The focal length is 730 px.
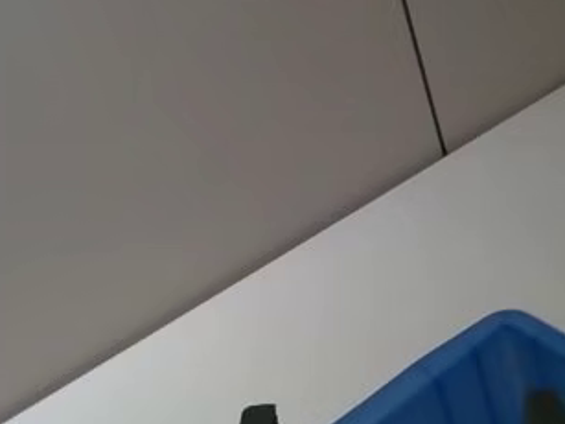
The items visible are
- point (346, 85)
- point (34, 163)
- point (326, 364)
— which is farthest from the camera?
point (346, 85)

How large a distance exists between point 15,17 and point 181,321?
228 millimetres

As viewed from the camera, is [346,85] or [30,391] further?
[346,85]

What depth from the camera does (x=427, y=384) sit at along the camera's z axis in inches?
11.66

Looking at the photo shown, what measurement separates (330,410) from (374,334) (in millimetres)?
62

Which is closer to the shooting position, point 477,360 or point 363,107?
point 477,360

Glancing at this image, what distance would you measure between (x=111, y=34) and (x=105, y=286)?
0.560 feet

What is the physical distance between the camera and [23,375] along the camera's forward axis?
506 millimetres

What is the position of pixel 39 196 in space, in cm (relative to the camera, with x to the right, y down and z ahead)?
(-15.3, -1.0, 47.9)

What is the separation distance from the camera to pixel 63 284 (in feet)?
1.647

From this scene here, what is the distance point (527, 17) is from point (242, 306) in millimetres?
364

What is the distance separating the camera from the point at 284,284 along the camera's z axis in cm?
52.7

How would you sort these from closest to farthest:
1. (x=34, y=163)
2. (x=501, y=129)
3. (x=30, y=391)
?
(x=34, y=163) < (x=30, y=391) < (x=501, y=129)

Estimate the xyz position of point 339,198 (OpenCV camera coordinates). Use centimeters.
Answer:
(4.7, -1.1, 59.1)

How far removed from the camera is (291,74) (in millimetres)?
539

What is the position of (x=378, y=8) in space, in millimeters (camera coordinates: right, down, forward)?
(75, -159, 557)

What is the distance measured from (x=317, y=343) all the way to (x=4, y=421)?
0.716 feet

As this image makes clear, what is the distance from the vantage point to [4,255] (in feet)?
1.571

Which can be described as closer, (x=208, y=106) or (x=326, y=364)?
(x=326, y=364)

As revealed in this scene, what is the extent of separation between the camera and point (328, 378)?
1.409 ft

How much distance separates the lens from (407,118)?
60.1 centimetres

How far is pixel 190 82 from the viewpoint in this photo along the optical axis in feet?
1.655

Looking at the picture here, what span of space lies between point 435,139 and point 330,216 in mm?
119
